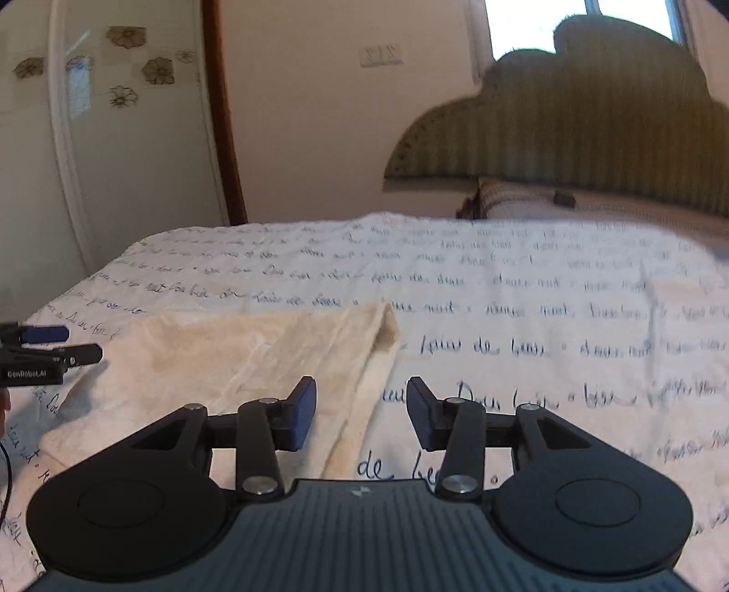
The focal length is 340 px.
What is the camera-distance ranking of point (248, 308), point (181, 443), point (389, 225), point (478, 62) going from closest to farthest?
point (181, 443), point (248, 308), point (389, 225), point (478, 62)

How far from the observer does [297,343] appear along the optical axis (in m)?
0.253

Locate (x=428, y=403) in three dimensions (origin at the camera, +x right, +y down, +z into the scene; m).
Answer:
(0.022, 0.032, 0.109)

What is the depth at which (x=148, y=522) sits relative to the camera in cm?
4.1

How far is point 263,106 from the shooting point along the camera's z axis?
4.408ft

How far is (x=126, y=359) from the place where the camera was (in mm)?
272

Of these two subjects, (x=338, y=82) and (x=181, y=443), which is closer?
(x=181, y=443)

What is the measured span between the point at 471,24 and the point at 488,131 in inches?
19.43

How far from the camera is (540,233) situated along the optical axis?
543 millimetres

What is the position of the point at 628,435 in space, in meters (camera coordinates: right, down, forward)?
(0.193, 0.092, 0.180)

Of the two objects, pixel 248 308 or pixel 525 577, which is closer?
pixel 525 577

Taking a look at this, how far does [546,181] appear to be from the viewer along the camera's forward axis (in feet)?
3.842

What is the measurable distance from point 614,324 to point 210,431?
375 millimetres

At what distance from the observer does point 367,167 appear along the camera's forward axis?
1388mm

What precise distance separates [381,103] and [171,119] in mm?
892

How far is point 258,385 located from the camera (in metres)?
0.217

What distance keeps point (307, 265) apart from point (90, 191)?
0.948 m

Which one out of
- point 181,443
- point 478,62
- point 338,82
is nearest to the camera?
point 181,443

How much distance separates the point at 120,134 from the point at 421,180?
3.990 feet

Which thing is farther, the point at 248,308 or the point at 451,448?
the point at 248,308

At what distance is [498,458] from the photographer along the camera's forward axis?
194mm

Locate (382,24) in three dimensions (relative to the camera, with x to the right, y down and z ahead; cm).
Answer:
(8.0, -117.0, 106.0)

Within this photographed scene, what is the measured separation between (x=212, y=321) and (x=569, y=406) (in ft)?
1.045
